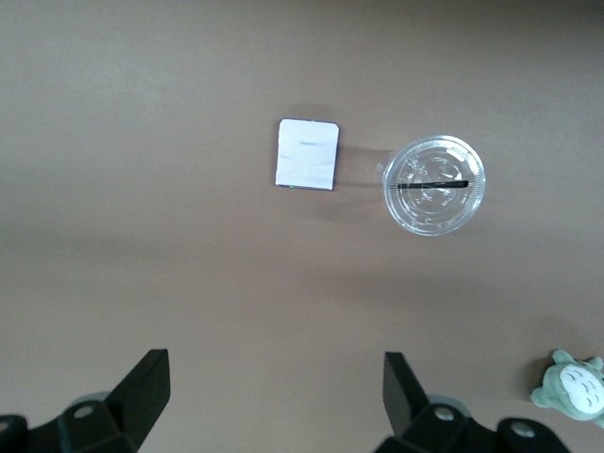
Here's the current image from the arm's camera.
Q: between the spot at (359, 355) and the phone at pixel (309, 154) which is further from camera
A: The spot at (359, 355)
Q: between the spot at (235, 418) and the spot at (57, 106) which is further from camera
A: The spot at (235, 418)
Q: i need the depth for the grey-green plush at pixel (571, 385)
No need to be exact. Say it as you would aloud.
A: Five hundred five millimetres
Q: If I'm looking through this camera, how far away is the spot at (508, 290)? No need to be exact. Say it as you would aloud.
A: Five hundred twenty-nine millimetres
